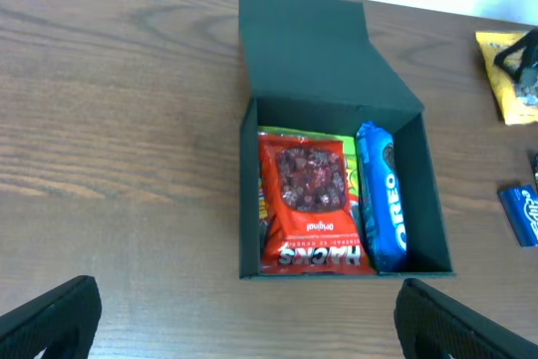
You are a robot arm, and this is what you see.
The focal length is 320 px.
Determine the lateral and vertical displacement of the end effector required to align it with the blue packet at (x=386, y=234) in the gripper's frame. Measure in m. 0.152 m to the right; 0.135 m down
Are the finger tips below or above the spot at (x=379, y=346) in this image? above
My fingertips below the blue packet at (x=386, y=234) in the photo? yes
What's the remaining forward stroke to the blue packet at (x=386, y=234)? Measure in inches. 8.5 in
